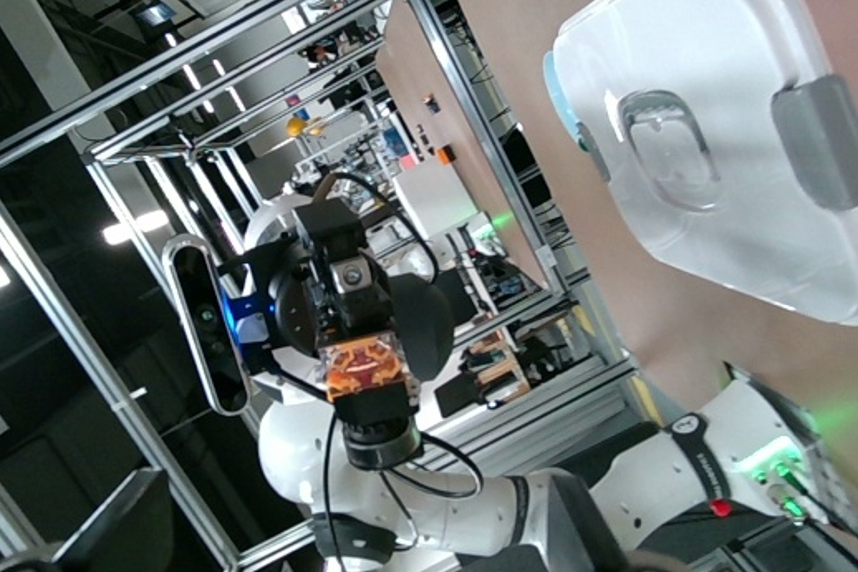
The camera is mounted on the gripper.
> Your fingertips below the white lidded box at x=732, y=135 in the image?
yes
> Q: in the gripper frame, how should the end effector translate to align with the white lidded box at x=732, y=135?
20.6 centimeters to the right, 10.5 centimeters up
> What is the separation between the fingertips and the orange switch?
15.2 centimeters
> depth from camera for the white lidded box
37.8 centimeters
